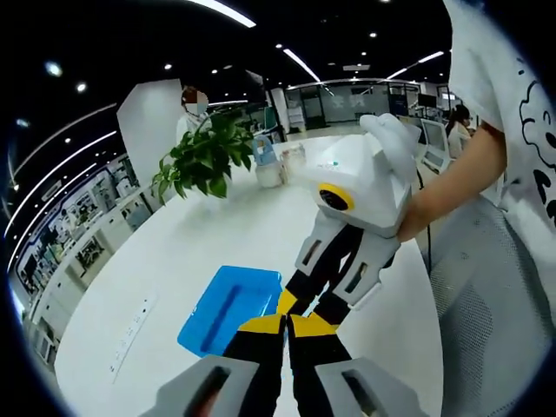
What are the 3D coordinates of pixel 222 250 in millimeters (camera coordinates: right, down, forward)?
(-165, 75, 455)

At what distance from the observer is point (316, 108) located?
4746mm

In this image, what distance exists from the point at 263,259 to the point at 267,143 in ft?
1.467

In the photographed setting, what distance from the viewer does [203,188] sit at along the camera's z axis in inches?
21.29

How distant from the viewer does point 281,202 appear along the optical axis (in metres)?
0.585

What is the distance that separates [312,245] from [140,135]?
10.421ft

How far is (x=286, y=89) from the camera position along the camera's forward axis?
14.775ft

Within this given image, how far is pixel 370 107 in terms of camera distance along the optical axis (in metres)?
4.243

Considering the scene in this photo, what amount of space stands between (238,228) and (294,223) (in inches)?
6.51

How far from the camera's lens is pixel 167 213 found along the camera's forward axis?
80.1 cm

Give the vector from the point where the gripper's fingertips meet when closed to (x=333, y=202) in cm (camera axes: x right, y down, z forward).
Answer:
(2.8, -7.1, 0.5)

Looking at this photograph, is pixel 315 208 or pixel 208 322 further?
pixel 315 208

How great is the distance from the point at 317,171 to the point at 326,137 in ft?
4.520

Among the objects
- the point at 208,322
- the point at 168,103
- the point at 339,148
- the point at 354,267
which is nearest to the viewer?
the point at 339,148

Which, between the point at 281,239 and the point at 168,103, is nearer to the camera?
the point at 281,239

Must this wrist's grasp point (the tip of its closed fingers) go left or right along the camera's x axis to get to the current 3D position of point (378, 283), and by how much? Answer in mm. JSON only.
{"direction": "right", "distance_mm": 66}

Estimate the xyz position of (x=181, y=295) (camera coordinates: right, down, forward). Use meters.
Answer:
(-0.244, 0.171, 0.350)

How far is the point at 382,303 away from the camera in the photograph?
0.244 metres

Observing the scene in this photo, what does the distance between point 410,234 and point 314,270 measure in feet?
0.336

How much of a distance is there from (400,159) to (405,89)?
5.590 m

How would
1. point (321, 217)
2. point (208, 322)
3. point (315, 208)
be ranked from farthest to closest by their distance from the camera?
point (315, 208)
point (208, 322)
point (321, 217)

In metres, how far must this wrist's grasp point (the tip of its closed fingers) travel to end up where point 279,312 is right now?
0.053

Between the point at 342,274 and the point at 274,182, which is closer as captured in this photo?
the point at 342,274

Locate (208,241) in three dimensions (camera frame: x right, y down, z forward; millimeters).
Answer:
(-226, 58, 501)

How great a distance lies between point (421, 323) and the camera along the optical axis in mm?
189

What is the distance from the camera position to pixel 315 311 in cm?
14.0

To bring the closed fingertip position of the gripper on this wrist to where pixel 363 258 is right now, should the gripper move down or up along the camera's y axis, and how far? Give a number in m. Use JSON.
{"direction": "up", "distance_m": 0.030}
